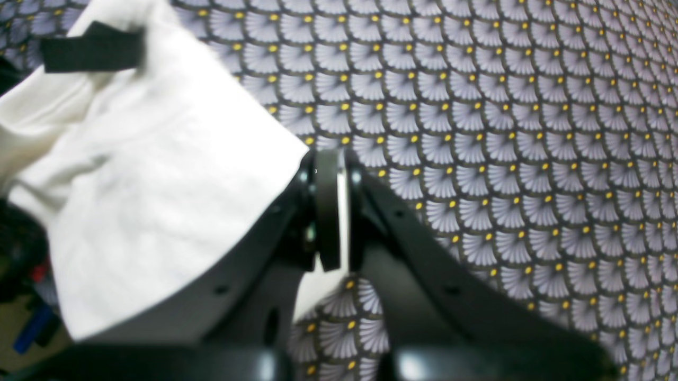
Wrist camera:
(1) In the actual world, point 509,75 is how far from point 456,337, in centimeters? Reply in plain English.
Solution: Straight-line distance, point 509,75 to point 456,337: 26.9 centimeters.
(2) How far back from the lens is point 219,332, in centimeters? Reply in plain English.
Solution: The depth of point 219,332 is 4.9 centimeters.
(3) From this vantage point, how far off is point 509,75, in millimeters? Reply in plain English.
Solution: From the lens, point 509,75 is about 250 millimeters away.
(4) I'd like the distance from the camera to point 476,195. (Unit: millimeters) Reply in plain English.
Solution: Along the camera's viewing axis, point 476,195 is 229 millimeters out.
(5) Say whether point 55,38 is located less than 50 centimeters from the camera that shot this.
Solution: Yes.
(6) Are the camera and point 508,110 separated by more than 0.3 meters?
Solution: No.
